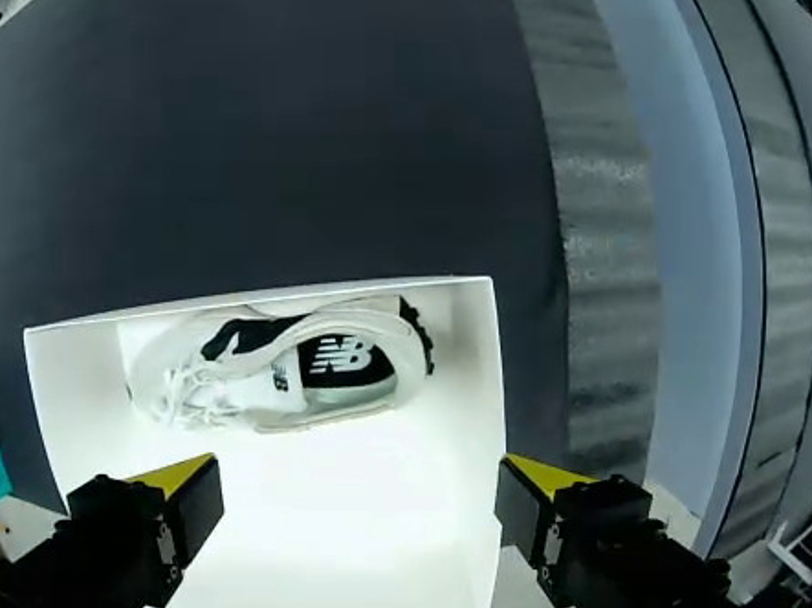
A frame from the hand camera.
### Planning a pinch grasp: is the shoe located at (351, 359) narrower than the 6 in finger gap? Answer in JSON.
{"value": true}

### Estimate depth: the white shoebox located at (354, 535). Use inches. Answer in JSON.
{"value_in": 15.0}

